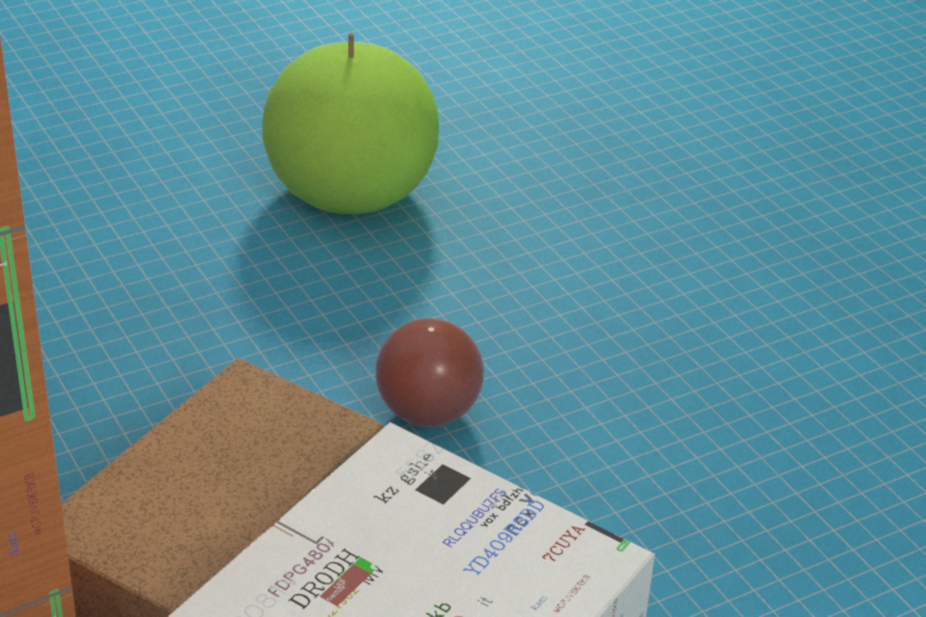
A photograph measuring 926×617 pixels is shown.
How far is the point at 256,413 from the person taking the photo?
2.053ft

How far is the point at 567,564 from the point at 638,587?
23 mm

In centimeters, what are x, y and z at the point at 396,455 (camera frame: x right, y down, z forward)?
(-2.1, 4.6, 57.2)

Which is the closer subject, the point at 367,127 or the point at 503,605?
the point at 503,605

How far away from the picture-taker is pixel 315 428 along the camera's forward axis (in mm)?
621

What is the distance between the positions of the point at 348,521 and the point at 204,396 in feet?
0.345

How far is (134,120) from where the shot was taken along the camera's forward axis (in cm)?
83.6

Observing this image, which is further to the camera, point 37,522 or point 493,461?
point 493,461

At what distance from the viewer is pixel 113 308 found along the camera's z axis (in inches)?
28.52

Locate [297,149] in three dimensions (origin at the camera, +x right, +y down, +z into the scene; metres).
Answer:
(-0.067, -0.065, 0.744)

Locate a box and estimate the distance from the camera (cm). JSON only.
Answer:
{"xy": [202, 490], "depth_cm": 59.5}

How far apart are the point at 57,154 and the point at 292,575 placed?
342mm

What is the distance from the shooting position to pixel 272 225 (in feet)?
2.540

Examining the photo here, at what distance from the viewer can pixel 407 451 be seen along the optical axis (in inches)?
22.60

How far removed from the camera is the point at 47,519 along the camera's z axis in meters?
0.498

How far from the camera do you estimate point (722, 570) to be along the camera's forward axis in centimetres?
62.2

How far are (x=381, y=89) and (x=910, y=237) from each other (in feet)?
0.775

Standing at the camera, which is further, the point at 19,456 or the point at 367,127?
the point at 367,127
